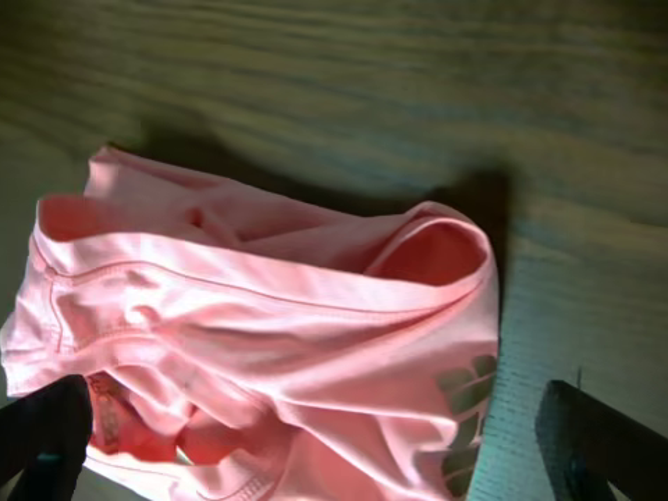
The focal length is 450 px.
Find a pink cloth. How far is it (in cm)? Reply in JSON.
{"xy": [270, 324], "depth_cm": 19.2}
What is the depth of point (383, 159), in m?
0.21
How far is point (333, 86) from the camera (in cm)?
20.9
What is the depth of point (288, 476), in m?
0.19
